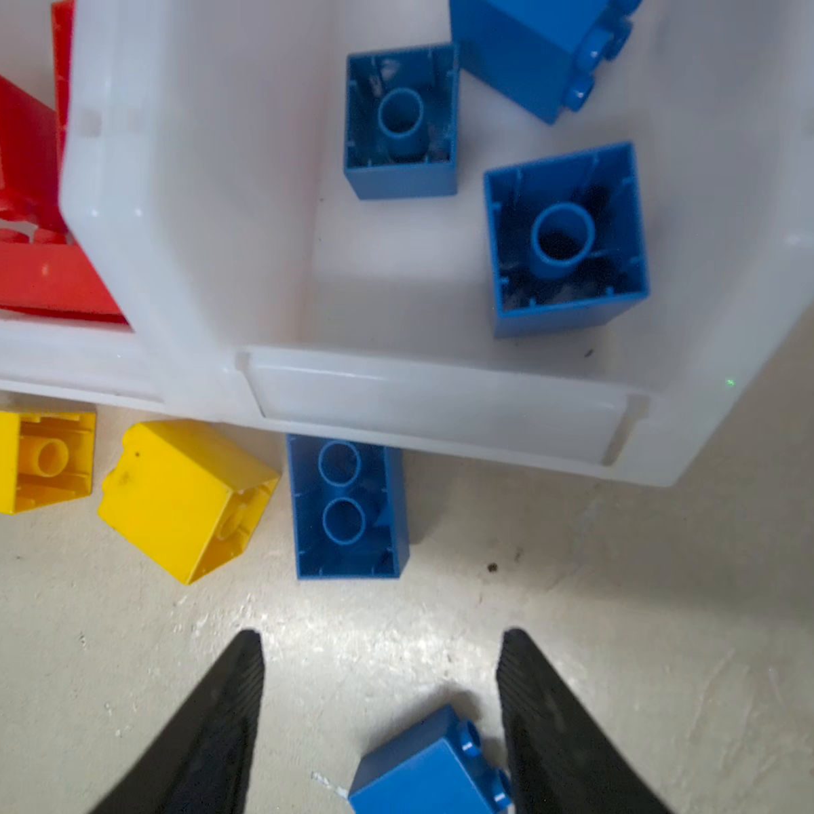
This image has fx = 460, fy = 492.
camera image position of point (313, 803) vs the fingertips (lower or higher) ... Lower
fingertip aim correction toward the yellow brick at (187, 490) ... Left: 2 inches / up: 0 inches
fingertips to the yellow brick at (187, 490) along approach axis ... 2 inches
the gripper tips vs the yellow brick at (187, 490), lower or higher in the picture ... Lower
